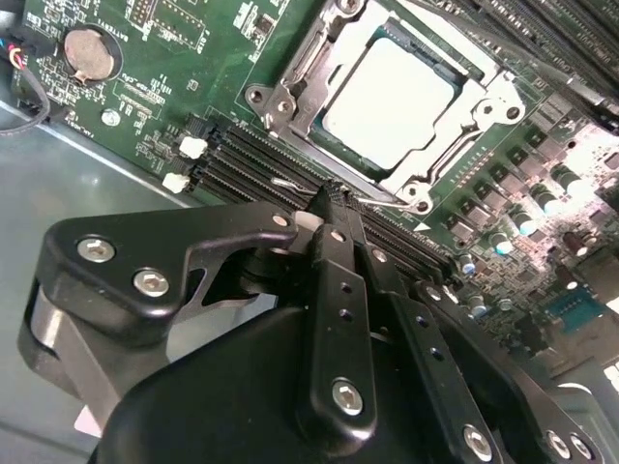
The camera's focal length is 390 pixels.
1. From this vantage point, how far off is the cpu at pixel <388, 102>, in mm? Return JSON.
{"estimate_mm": 155}
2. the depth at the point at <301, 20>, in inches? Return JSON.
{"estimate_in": 5.8}
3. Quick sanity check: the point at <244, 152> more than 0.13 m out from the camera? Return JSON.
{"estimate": true}
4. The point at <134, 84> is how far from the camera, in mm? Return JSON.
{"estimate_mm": 167}
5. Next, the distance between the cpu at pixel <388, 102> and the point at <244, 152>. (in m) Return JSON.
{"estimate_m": 0.067}
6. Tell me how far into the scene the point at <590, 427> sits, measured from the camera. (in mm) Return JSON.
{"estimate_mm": 170}
